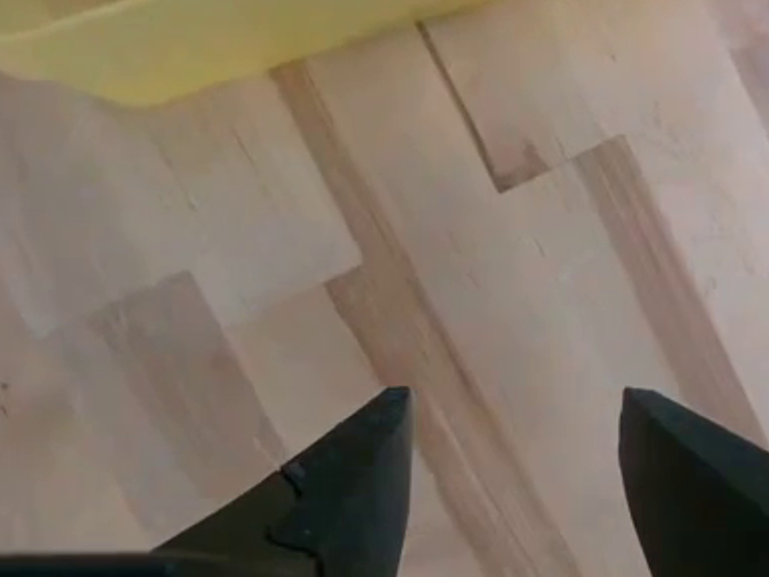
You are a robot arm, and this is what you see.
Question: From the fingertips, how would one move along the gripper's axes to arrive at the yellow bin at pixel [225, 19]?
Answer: It needs 62 millimeters left, 66 millimeters up and 55 millimeters forward.

